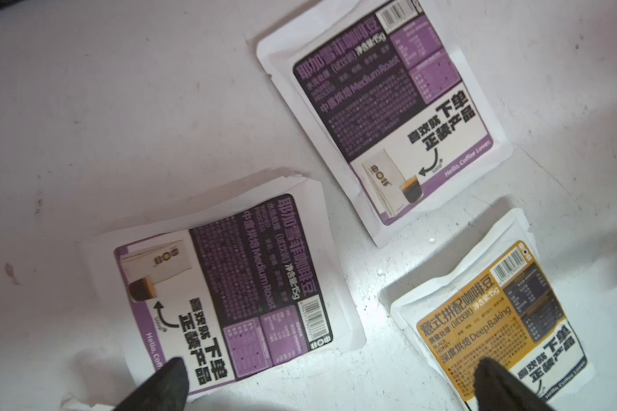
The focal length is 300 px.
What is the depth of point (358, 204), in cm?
16.6
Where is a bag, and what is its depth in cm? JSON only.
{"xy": [367, 66], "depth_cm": 15.6}
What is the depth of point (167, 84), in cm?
15.2
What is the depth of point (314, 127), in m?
0.160
